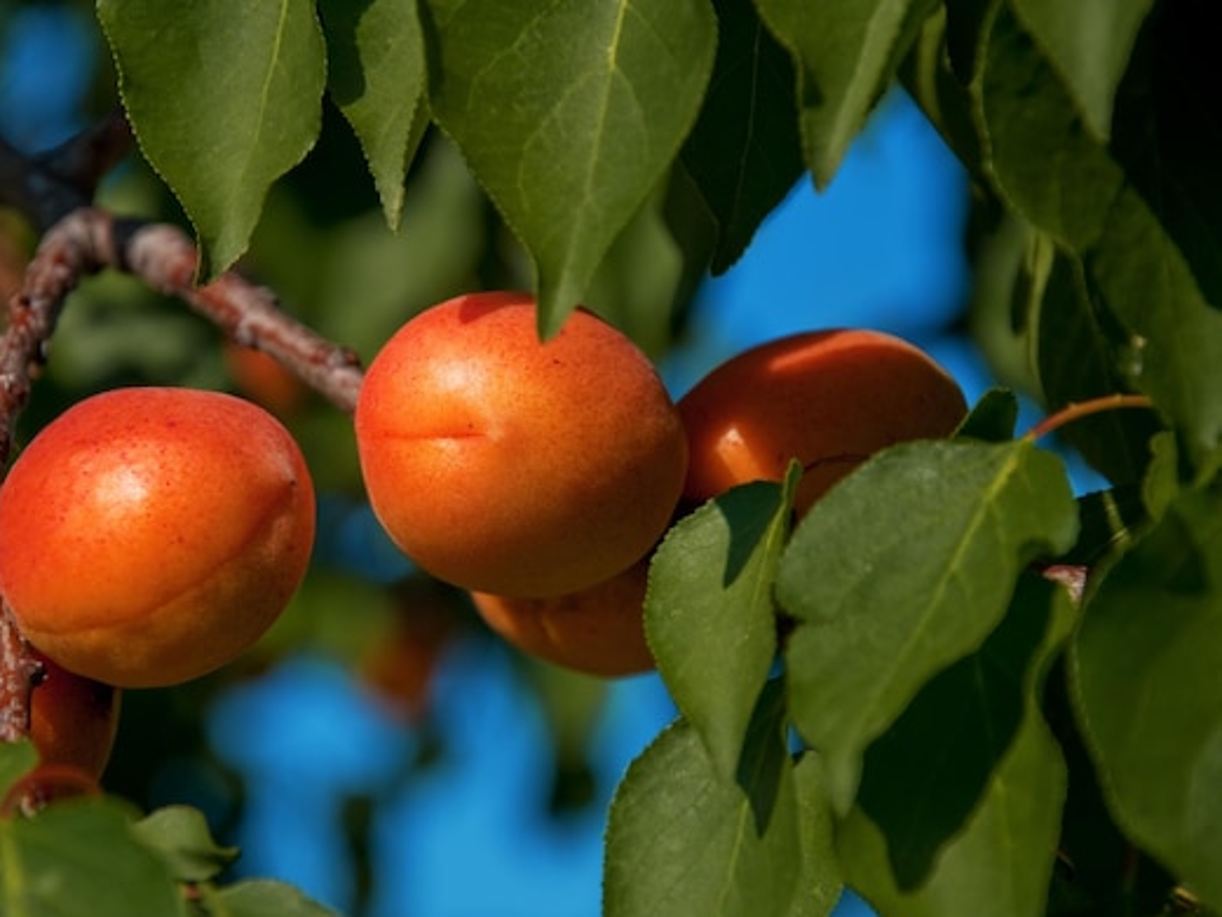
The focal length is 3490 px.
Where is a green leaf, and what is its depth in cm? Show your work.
Location: (908, 578)
Endpoints: (796, 723), (1016, 442)
Span in the image = sqrt((1016 - 796)^2 + (723 - 442)^2) = 357 px
Physical span: about 4.6 cm
Distance from the camera = focal length * physical span / span in the image = 3490 * 4.6 / 357 = 45.0 cm
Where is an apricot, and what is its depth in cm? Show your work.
Location: (517, 446)
Endpoints: (362, 388), (674, 507)
Span in the image = sqrt((674 - 362)^2 + (507 - 388)^2) = 334 px
Physical span: about 5.0 cm
Distance from the camera = focal length * physical span / span in the image = 3490 * 5.0 / 334 = 52.2 cm
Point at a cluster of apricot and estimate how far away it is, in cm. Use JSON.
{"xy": [444, 481], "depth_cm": 52.2}
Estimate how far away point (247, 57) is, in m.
0.489
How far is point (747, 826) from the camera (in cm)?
46.7
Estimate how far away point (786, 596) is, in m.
0.448
